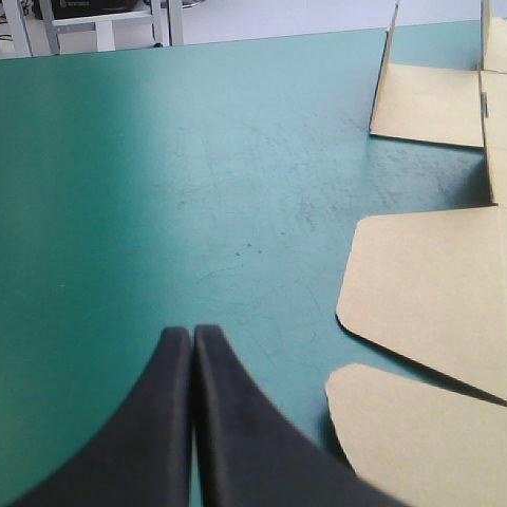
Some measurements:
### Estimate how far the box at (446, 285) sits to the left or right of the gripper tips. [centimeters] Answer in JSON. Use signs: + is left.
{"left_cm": -17.5}

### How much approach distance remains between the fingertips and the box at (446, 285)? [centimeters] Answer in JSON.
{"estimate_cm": 21.6}

